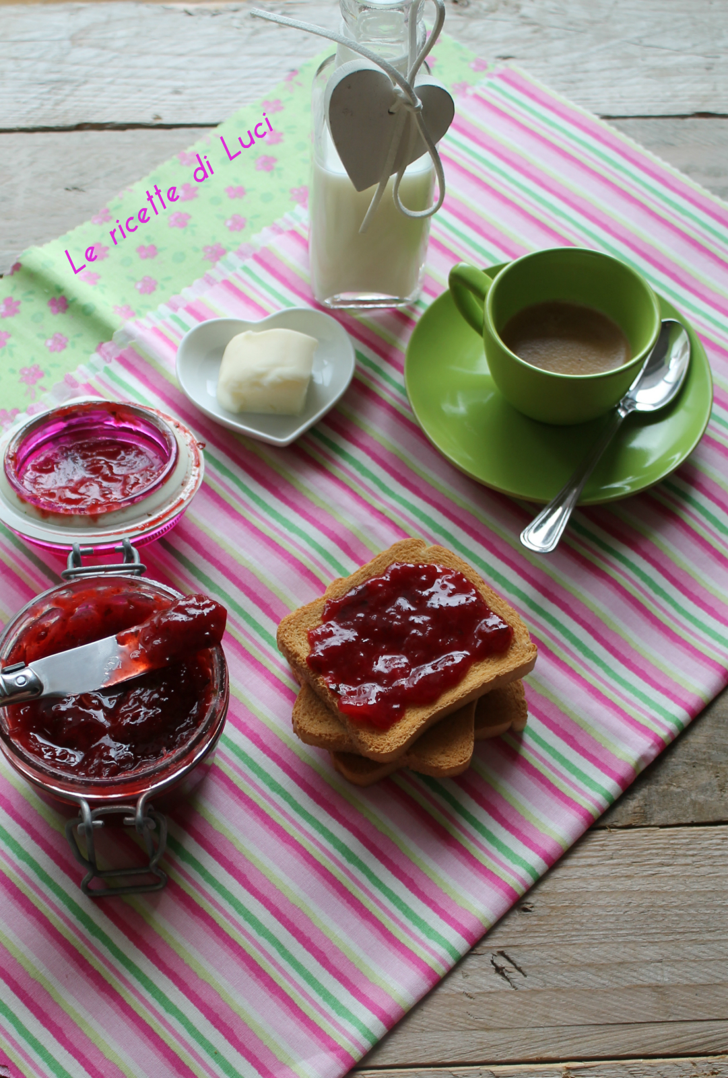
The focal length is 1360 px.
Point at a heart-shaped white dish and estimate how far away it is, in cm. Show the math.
Location: (254, 424)
Edge pixels: (177, 374), (354, 368)
Apparent size = √((354 - 177)² + (374 - 368)²) = 177 px
Physical size ≈ 8.5 cm
Depth = focal length · physical size / apparent size = 1360 · 8.5 / 177 = 65.3 cm
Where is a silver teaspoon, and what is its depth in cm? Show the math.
Location: (633, 400)
Edge pixels: (530, 549), (685, 331)
Apparent size = √((685 - 530)² + (549 - 331)²) = 267 px
Physical size ≈ 12.5 cm
Depth = focal length · physical size / apparent size = 1360 · 12.5 / 267 = 63.7 cm
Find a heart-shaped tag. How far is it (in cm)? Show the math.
Location: (376, 122)
Edge pixels: (324, 114), (450, 123)
Apparent size = √((450 - 324)² + (123 - 114)²) = 126 px
Physical size ≈ 5.3 cm
Depth = focal length · physical size / apparent size = 1360 · 5.3 / 126 = 57.2 cm
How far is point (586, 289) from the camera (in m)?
0.632
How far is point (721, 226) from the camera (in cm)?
71.3
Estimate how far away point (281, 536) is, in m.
0.627
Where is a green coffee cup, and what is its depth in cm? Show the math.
Location: (568, 288)
Edge pixels: (450, 286), (644, 357)
Apparent size = √((644 - 450)² + (357 - 286)²) = 207 px
Physical size ≈ 9.4 cm
Depth = focal length · physical size / apparent size = 1360 · 9.4 / 207 = 61.8 cm
